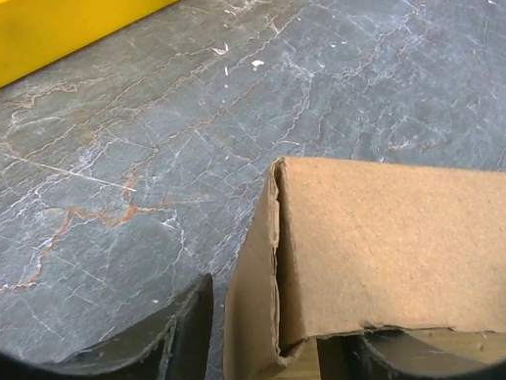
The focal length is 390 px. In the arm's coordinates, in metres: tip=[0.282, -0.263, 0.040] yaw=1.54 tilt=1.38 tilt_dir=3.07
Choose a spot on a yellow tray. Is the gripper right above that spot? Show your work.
Yellow tray: at (2, 38)
Going straight down, the gripper lands at: (262, 285)
Offset right in the image ≈ -0.122 m
Offset up in the image ≈ 0.107 m
Image right, in the arm's axes = (cos(yaw), sin(yaw)) = (cos(1.54), sin(1.54)) = (0.031, 1.000)
Image up, in the arm's axes = (-sin(yaw), cos(yaw)) = (-1.000, 0.031)
Move = offset right × image right + offset up × image up = -0.122 × (0.031, 1.000) + 0.107 × (-1.000, 0.031) = (-0.111, -0.119) m
New position = tip + move = (0.282, -0.263) + (-0.111, -0.119) = (0.171, -0.382) m
Length of the move = √((-0.111)² + (-0.119)²) = 0.163 m
Lined up (within 0.02 m)? 0.163 ≥ 0.02, so no
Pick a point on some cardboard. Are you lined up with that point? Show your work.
Cardboard: at (356, 246)
Going straight down, the gripper lands at: (262, 285)
Offset right in the image ≈ 0.012 m
Offset up in the image ≈ -0.011 m (measured in the arm's xy plane; from this camera angle, the point appears above the landing spot)
Image right, in the arm's axes = (cos(yaw), sin(yaw)) = (cos(1.54), sin(1.54)) = (0.031, 1.000)
Image up, in the arm's axes = (-sin(yaw), cos(yaw)) = (-1.000, 0.031)
Move = offset right × image right + offset up × image up = 0.012 × (0.031, 1.000) + (-0.011) × (-1.000, 0.031) = (0.011, 0.012) m
New position = tip + move = (0.282, -0.263) + (0.011, 0.012) = (0.293, -0.251) m
Length of the move = √(0.011² + 0.012²) = 0.016 m
Lined up (within 0.02 m)? 0.016 < 0.02, so yes
